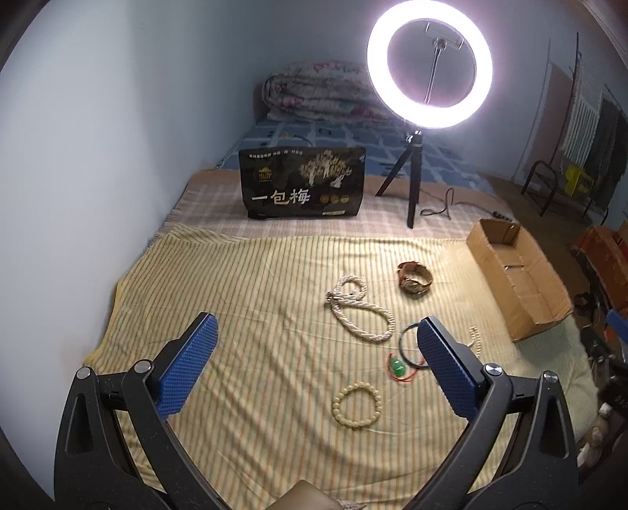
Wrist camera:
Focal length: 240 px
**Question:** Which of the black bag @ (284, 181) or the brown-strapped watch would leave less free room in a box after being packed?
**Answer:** the black bag

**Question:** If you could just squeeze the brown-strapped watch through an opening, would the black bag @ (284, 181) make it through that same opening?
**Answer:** no

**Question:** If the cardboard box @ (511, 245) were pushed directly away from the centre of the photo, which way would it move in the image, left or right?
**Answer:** right

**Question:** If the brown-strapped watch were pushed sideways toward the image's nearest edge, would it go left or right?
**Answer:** right

